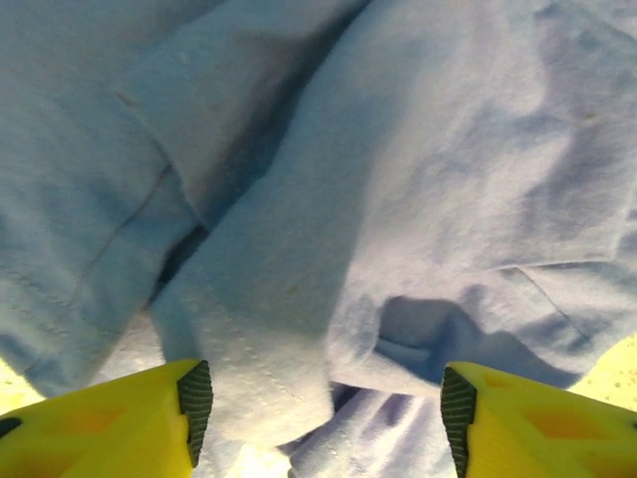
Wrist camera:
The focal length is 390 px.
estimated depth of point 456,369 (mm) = 84
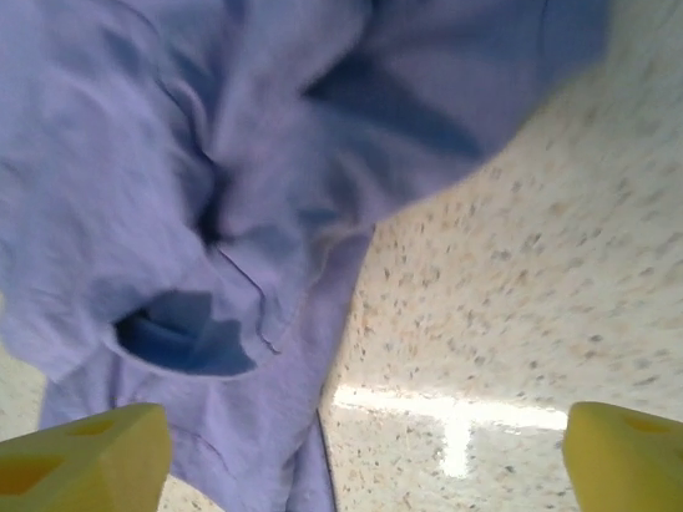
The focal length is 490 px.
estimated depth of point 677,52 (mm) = 124
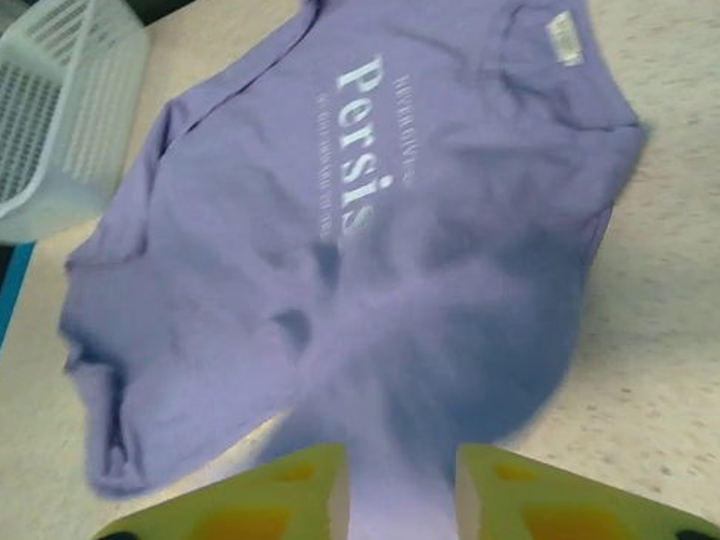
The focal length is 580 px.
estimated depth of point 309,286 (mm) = 467
